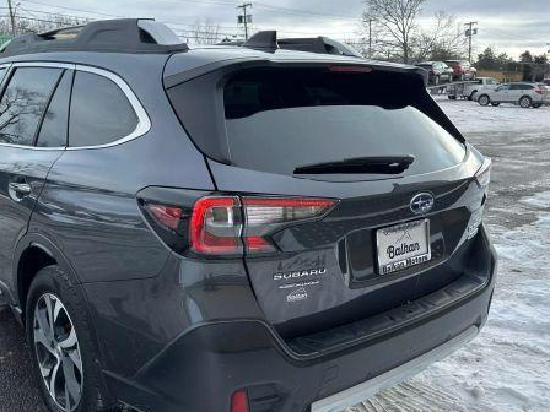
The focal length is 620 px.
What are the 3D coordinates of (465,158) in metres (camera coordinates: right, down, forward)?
(0.93, -0.23, 3.14)

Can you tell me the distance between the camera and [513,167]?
12044 millimetres

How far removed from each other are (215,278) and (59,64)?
1.70 m

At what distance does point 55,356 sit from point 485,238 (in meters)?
2.23

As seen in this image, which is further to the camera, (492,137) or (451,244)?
(492,137)

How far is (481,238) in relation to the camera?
127 inches

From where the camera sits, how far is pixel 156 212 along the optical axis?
2.23 meters

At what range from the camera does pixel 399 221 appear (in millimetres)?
2546

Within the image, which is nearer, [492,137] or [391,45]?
[492,137]

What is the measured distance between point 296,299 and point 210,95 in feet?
2.72

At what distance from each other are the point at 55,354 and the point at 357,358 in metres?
1.48

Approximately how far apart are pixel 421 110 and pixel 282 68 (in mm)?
959

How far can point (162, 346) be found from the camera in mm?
2233

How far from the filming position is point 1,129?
3.54 metres

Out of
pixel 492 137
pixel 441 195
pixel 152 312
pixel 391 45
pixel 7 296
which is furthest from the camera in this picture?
pixel 391 45

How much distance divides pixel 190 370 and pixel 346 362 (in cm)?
59

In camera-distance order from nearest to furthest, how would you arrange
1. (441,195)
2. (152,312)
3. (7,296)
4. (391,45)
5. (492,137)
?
(152,312) → (441,195) → (7,296) → (492,137) → (391,45)

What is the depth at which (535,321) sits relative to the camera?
4.27 metres

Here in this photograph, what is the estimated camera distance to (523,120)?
2698 cm

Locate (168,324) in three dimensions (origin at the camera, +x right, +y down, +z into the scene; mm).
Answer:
(-379, 423, 2194)

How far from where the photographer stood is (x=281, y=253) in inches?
85.8

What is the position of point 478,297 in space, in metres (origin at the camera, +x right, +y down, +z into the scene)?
(0.96, 0.43, 3.00)

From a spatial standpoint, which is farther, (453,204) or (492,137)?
(492,137)
